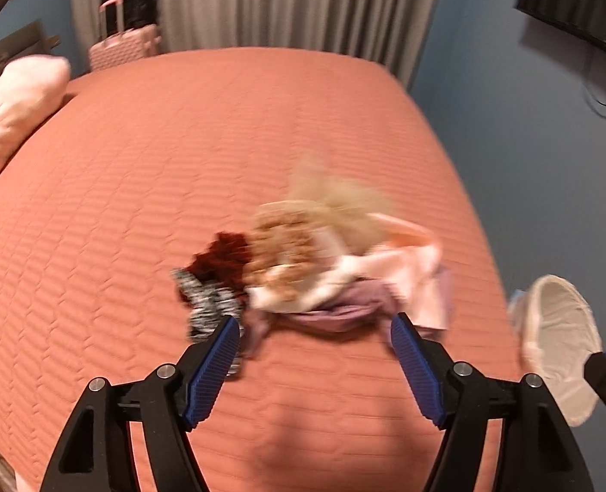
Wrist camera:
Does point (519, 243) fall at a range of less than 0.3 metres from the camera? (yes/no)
No.

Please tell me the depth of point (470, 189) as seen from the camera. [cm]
102.0 centimetres, roughly.

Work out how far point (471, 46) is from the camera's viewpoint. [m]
It's about 0.847 metres away.

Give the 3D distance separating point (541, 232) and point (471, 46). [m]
Roughly 1.016 metres.

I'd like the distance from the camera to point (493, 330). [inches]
Approximately 9.6 inches.

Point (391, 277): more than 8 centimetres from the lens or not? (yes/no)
Yes.

